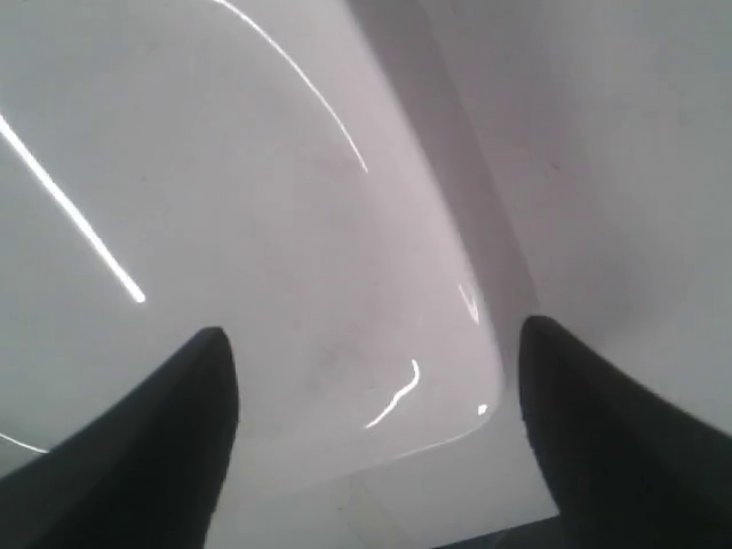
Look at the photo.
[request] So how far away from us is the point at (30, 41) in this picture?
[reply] Around 0.171 m
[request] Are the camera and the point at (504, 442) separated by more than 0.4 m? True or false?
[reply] False
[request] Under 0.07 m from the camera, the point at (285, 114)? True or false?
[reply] False
